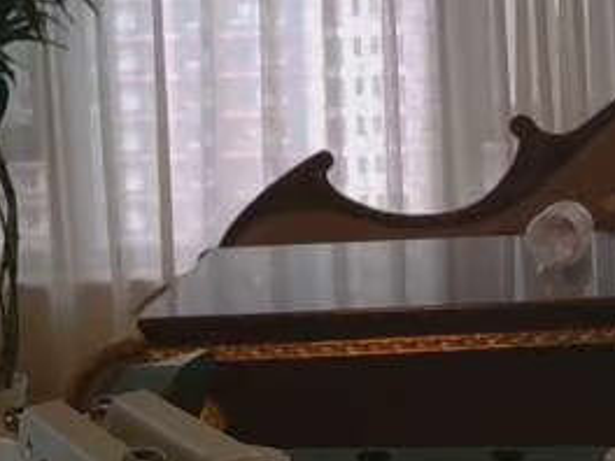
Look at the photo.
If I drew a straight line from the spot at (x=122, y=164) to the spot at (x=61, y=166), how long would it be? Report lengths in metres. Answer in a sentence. The distance is about 0.21 metres.
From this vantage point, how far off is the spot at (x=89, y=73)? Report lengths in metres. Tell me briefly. Roughly 3.09 metres from the viewpoint.
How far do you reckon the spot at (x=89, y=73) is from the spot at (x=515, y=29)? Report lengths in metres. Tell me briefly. Looks like 1.44 metres.
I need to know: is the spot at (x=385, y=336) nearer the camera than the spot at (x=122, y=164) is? Yes.
